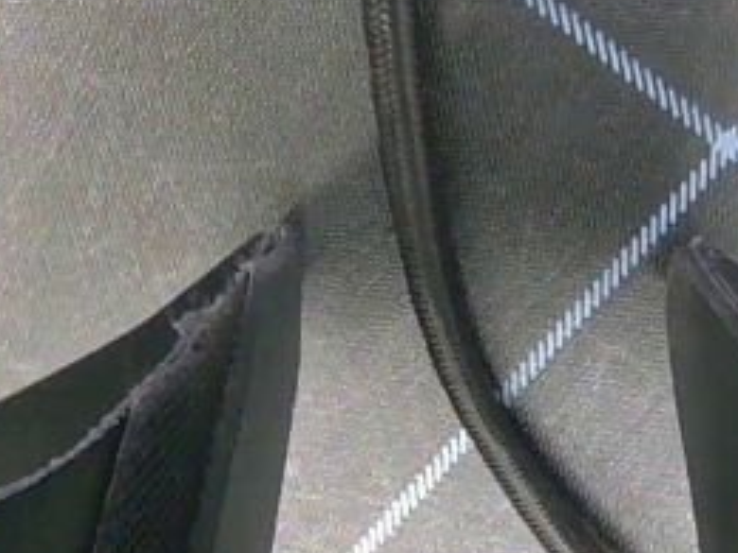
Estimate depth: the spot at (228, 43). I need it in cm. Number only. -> 14.3
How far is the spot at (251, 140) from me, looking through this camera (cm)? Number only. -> 14.8
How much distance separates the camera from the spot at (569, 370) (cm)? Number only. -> 15.9
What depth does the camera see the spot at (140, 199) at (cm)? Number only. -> 15.3
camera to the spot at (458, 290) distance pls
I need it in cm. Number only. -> 15.4
